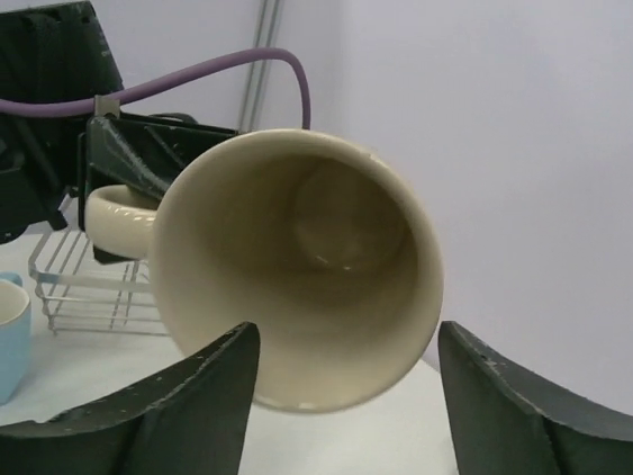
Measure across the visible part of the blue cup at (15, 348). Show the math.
Actual size ≈ 12.5 cm
Endpoints: (15, 274), (15, 390)
Size in pixels = 390 - 274 = 116 px
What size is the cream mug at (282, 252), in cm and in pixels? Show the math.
Actual size ≈ 9.1 cm
Endpoints: (203, 154), (390, 386)
Size in pixels = √((390 - 203)² + (386 - 154)²) = 298 px
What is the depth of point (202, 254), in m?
0.156
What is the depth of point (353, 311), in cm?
18.5
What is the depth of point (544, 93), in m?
0.556
